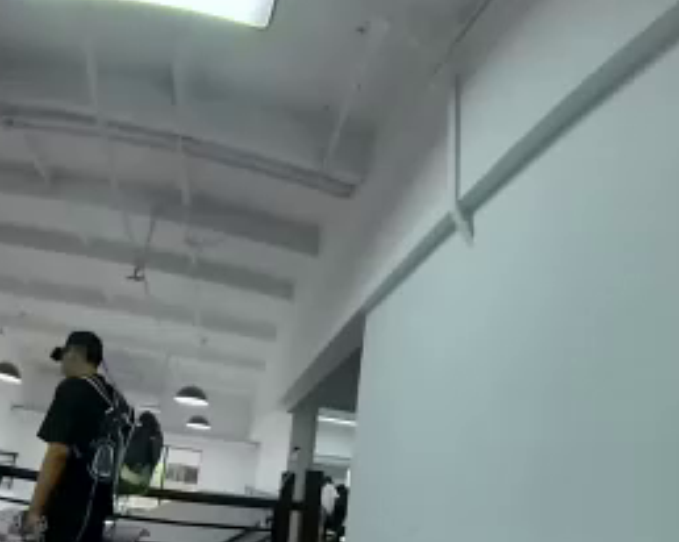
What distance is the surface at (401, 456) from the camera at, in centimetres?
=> 132.6
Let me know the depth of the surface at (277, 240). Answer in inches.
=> 161.5
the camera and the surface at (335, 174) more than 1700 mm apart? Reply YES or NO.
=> YES
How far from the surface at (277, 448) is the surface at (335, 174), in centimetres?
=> 356.6
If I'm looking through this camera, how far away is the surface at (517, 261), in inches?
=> 41.2
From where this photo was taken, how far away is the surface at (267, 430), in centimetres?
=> 497.0
